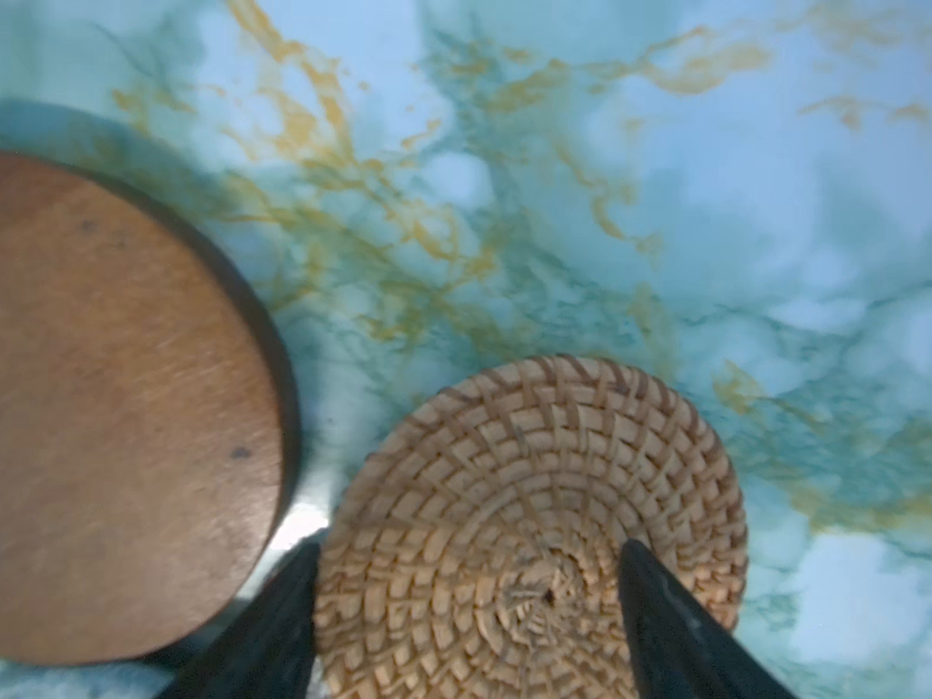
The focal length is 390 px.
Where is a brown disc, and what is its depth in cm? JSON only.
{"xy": [558, 457], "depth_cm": 8.4}
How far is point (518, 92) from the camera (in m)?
0.083
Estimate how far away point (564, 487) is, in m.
0.086
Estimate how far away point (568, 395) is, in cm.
8.3
